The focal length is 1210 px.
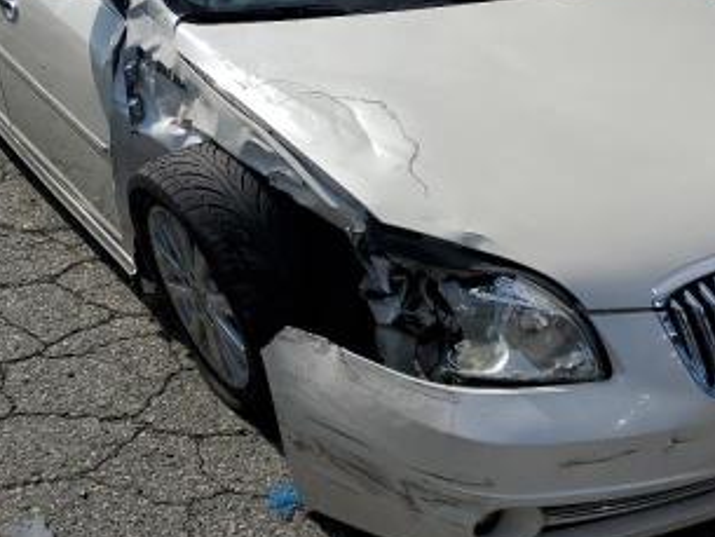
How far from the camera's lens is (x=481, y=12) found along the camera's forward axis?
3324 millimetres

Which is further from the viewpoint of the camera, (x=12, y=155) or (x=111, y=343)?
(x=12, y=155)

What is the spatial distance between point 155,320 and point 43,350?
1.15ft

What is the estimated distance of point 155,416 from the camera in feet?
10.9

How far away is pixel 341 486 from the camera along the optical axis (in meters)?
2.63

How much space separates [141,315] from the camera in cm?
385

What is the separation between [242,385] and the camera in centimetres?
307

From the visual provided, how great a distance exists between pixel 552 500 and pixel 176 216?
1.13 m

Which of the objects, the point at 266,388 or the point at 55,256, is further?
the point at 55,256

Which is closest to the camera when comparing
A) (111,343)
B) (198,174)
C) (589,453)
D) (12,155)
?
(589,453)

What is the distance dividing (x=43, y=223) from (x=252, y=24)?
5.54ft

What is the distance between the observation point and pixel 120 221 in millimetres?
3538

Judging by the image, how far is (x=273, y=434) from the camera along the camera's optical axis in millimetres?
3113

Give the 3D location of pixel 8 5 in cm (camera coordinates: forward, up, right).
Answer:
(412, 90, -120)

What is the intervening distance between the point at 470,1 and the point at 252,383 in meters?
1.26

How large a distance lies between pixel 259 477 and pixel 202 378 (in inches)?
18.4

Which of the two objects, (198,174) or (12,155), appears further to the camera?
(12,155)

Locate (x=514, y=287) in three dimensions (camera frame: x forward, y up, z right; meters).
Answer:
(2.38, -0.04, 0.31)

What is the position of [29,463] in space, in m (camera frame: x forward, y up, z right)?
(3.15, -0.49, -0.83)

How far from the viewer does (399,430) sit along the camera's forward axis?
95.1 inches

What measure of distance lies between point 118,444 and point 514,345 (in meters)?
1.28

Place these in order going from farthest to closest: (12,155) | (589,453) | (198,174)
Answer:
(12,155), (198,174), (589,453)

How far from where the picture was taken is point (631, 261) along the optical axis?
7.86ft
